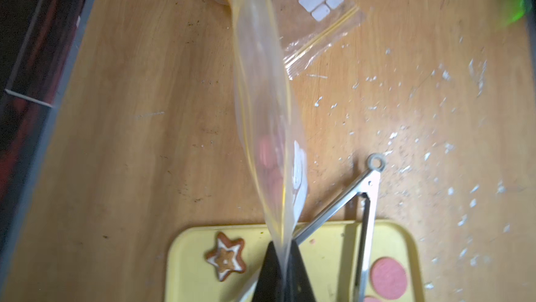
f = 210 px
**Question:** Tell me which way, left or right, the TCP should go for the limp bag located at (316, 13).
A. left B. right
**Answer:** B

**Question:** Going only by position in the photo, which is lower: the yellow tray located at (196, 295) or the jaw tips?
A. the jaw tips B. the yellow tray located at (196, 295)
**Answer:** B

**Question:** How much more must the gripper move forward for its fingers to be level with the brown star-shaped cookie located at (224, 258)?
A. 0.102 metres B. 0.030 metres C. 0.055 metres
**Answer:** A

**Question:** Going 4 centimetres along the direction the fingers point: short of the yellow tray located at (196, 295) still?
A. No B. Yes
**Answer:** B

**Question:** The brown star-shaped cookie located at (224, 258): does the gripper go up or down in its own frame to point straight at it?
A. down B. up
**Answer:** A

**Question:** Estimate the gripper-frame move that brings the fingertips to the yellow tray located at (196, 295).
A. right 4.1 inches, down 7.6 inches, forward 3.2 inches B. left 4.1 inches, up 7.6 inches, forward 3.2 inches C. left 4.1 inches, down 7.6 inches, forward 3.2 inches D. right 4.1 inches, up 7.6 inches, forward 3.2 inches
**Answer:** C

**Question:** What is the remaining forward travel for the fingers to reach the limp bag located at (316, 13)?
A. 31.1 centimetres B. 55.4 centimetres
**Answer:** A

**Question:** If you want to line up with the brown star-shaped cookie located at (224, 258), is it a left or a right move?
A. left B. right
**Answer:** A

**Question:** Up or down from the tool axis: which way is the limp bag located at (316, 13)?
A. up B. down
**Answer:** A

